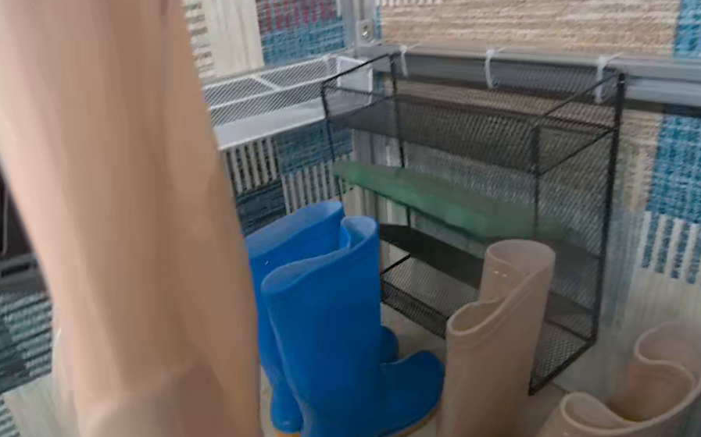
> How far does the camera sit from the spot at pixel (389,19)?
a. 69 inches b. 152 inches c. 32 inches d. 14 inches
c.
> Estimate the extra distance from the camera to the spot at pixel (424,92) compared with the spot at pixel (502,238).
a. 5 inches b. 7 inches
b.
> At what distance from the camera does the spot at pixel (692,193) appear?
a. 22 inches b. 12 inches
a.
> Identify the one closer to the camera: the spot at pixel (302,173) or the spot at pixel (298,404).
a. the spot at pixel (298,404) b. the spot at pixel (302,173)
a.
